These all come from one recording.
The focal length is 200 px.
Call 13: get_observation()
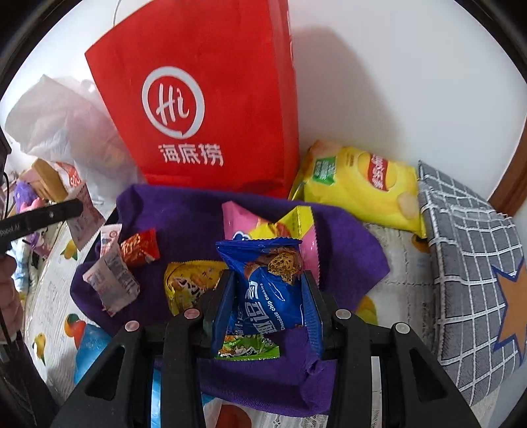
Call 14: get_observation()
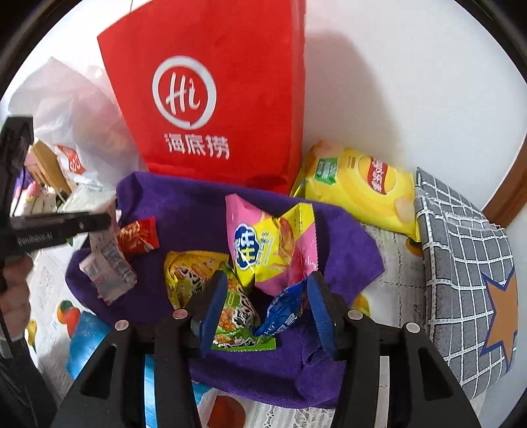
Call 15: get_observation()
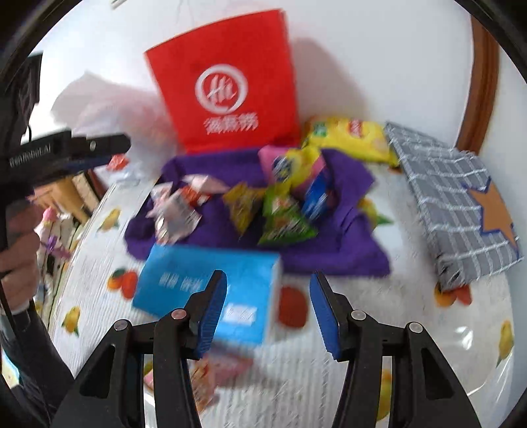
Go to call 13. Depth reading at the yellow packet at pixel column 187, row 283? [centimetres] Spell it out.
Sixteen centimetres.
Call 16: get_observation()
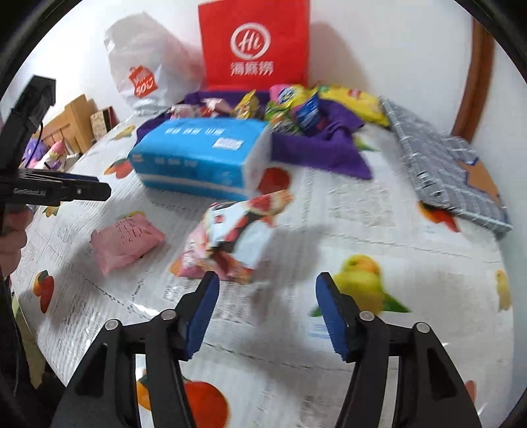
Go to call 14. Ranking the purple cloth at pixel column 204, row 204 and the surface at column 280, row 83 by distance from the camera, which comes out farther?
The purple cloth at pixel column 204, row 204.
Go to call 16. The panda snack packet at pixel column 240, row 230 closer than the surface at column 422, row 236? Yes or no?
Yes.
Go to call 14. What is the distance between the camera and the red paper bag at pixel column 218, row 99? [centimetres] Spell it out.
Sixteen centimetres.
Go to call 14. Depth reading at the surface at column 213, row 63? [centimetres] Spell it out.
Thirteen centimetres.
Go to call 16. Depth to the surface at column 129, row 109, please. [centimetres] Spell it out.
Fifty-eight centimetres.
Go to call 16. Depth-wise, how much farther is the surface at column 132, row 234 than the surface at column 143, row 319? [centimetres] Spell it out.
Two centimetres.
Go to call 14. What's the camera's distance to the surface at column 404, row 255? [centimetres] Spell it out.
Twenty-two centimetres.
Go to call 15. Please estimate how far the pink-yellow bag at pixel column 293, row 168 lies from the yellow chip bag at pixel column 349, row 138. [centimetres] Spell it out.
Fifteen centimetres.
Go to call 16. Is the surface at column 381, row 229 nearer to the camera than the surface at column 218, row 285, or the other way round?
The surface at column 218, row 285.
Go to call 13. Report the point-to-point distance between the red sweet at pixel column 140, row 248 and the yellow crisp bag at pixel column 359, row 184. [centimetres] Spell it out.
Twenty-eight centimetres.
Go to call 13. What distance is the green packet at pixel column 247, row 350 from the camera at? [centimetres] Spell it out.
Fourteen centimetres.
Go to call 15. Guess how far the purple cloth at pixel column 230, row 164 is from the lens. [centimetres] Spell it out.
Thirty-six centimetres.
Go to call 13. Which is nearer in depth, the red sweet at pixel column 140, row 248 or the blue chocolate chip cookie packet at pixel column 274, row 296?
The blue chocolate chip cookie packet.
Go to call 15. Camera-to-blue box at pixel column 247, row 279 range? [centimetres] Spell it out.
Eighteen centimetres.
